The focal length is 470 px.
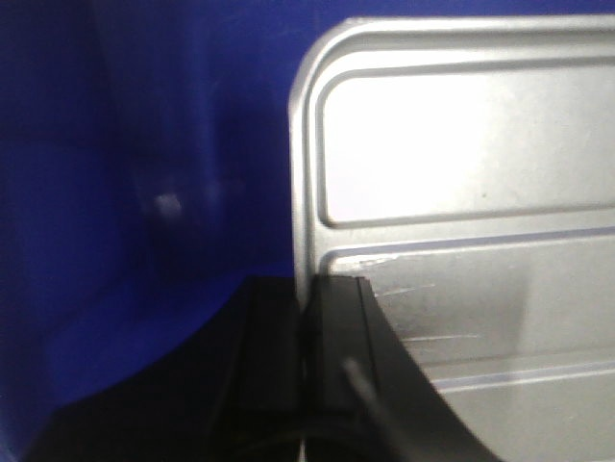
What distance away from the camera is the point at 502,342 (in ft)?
0.455

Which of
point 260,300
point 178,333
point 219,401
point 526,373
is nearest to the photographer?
point 219,401

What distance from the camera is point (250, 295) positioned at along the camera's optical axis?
0.105 metres

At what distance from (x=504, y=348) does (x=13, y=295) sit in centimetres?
14.1

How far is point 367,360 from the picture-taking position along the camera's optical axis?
0.081 metres

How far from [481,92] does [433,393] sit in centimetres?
7.8

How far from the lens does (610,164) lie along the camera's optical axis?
12.8cm

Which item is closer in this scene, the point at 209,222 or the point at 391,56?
the point at 391,56

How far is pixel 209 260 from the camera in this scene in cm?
30.4

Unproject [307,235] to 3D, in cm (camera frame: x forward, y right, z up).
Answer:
(11.7, 0.3, -0.6)

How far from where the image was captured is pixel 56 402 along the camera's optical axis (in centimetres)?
14.2

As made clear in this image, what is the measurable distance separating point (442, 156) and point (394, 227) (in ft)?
0.072

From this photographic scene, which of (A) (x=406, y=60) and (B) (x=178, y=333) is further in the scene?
(B) (x=178, y=333)

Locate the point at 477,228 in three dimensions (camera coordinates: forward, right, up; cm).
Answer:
(12.8, 4.9, -0.5)

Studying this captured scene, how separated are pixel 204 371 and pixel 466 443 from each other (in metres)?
0.038

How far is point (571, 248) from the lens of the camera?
5.23 inches

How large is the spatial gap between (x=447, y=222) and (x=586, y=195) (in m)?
0.039

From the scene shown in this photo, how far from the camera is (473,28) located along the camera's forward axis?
0.112 m

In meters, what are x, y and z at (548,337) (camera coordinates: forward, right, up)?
(0.140, 0.074, -0.037)

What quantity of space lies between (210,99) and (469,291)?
0.205 meters

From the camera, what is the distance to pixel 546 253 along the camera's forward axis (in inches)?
5.20

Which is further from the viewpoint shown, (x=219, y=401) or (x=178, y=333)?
(x=178, y=333)

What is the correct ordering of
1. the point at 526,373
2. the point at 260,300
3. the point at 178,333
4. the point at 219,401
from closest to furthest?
the point at 219,401, the point at 260,300, the point at 526,373, the point at 178,333
